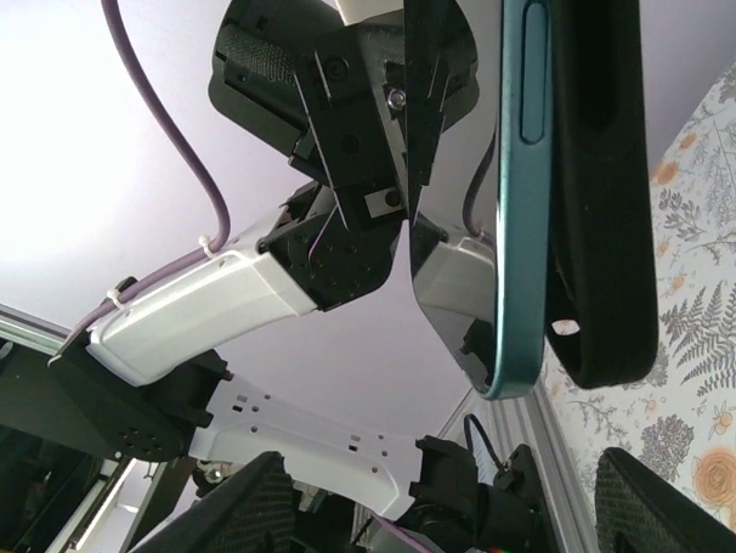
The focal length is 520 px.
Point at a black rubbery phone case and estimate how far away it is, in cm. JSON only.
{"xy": [600, 282], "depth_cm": 7.1}
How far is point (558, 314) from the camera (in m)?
0.08
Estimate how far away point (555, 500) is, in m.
0.52
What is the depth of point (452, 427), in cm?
84.5
